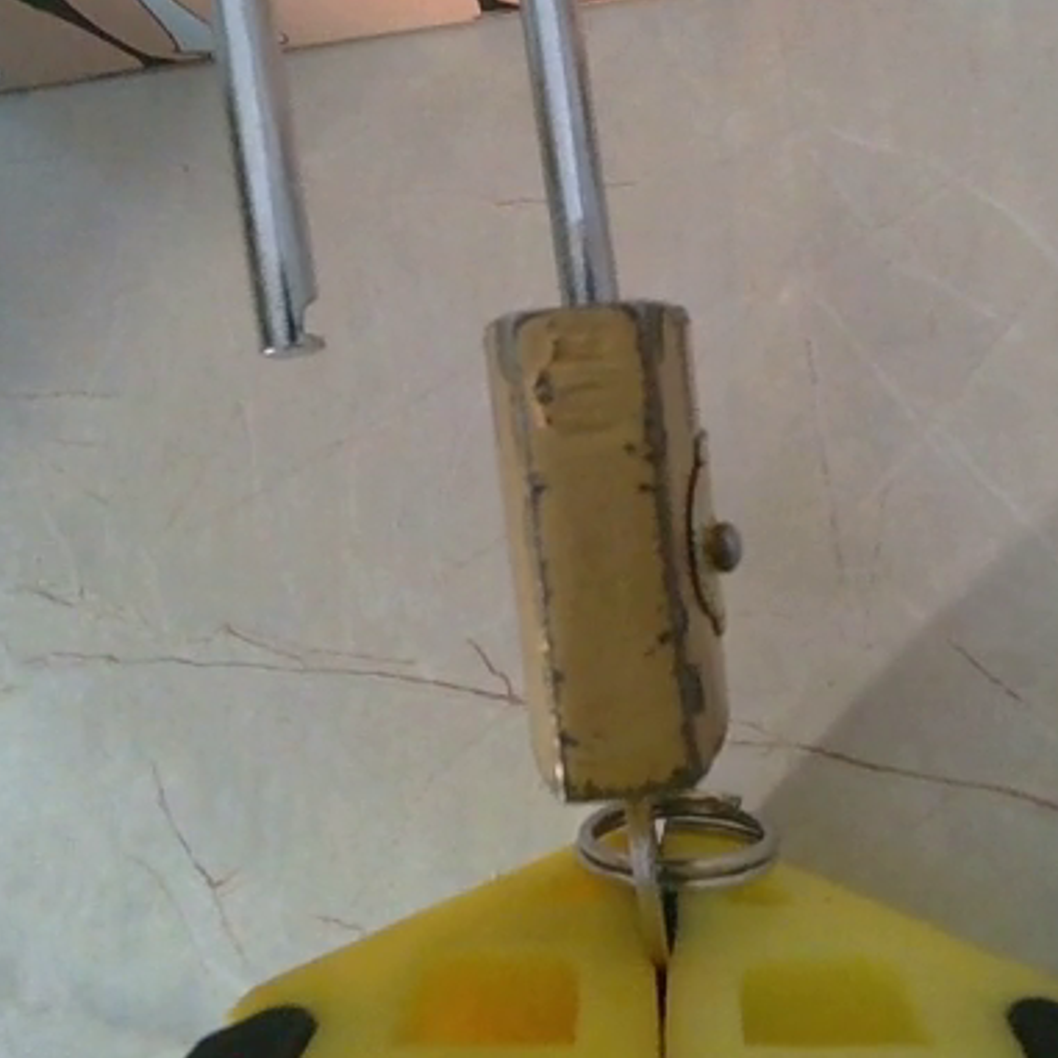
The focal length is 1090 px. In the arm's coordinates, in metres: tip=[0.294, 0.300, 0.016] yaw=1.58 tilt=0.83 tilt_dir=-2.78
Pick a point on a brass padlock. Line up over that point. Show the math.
Brass padlock: pixel (615, 545)
Going straight down, the gripper lands at: (677, 887)
Error right in the image ≈ 0.011 m, after correcting for the viewing angle (in raw pixels, the point is left of the landing spot)
Error up in the image ≈ 0.020 m
Image right, in the arm's axes = (cos(yaw), sin(yaw)) = (cos(1.58), sin(1.58)) = (-0.009, 1.000)
Image up, in the arm's axes = (-sin(yaw), cos(yaw)) = (-1.000, -0.009)
Move = error right × image right + error up × image up = 0.011 × (-0.009, 1.000) + 0.020 × (-1.000, -0.009) = (-0.020, 0.011) m
Goal = tip + move = (0.294, 0.300) + (-0.020, 0.011) = (0.274, 0.311) m
Length of the move = √((-0.020)² + 0.011²) = 0.023 m
Lined up before moving (within 0.02 m)? 0.023 ≥ 0.02, so no
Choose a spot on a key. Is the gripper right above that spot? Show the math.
Key: pixel (656, 887)
Going straight down, the gripper lands at: (677, 887)
Error right in the image ≈ 0.007 m
Error up in the image ≈ 0.001 m
Image right, in the arm's axes = (cos(yaw), sin(yaw)) = (cos(1.58), sin(1.58)) = (-0.009, 1.000)
Image up, in the arm's axes = (-sin(yaw), cos(yaw)) = (-1.000, -0.009)
Move = error right × image right + error up × image up = 0.007 × (-0.009, 1.000) + 0.001 × (-1.000, -0.009) = (-0.001, 0.007) m
Goal = tip + move = (0.294, 0.300) + (-0.001, 0.007) = (0.293, 0.307) m
Length of the move = √((-0.001)² + 0.007²) = 0.007 m
Lined up (within 0.02 m)? 0.007 < 0.02, so yes
